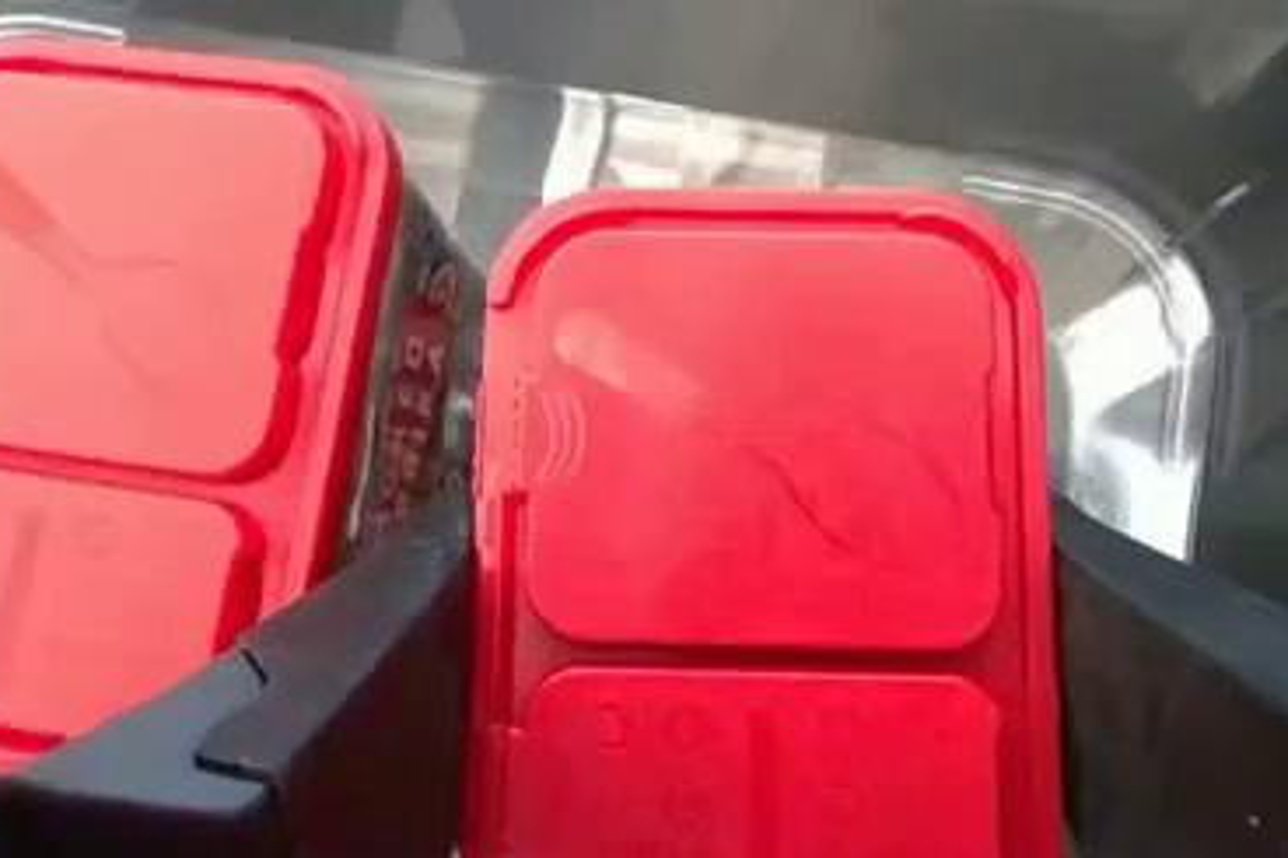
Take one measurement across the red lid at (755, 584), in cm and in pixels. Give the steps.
Actual size ≈ 4.5 cm
Edge pixels: (481, 584), (1048, 584)
Apparent size = 1048 - 481 = 567 px
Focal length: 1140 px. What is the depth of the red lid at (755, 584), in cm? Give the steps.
Distance = focal length * actual size / apparent size = 1140 * 4.5 / 567 = 9.0 cm
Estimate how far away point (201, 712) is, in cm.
6.5
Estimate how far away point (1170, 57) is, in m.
0.190
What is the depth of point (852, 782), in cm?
8.6
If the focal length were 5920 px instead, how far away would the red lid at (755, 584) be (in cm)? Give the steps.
Distance = focal length * actual size / apparent size = 5920 * 4.5 / 567 = 47.0 cm
